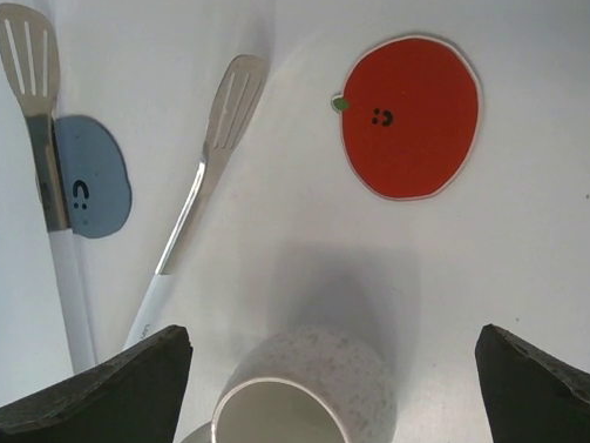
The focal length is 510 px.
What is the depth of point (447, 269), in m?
0.294
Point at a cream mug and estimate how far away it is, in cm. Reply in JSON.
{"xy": [290, 430], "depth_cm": 31.3}
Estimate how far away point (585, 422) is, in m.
0.085
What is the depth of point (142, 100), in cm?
33.5
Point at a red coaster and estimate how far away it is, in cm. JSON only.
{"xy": [409, 115], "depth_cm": 28.2}
